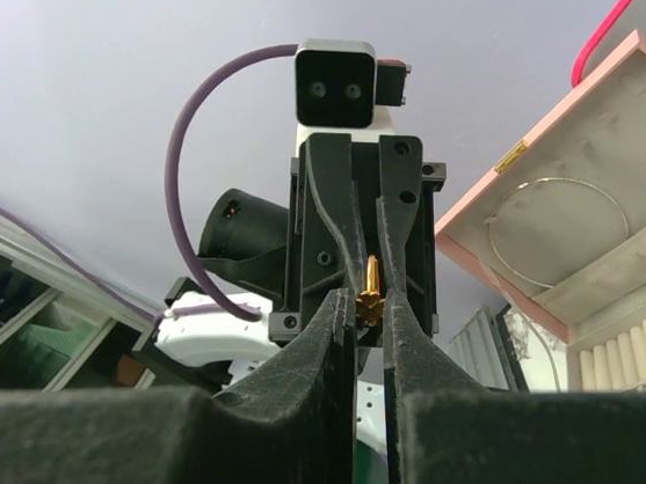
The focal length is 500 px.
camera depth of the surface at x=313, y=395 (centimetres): 7
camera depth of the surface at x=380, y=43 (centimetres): 65
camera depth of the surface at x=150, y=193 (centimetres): 78
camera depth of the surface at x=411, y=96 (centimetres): 67
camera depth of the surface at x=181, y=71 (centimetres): 70
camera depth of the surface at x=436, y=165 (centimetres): 26
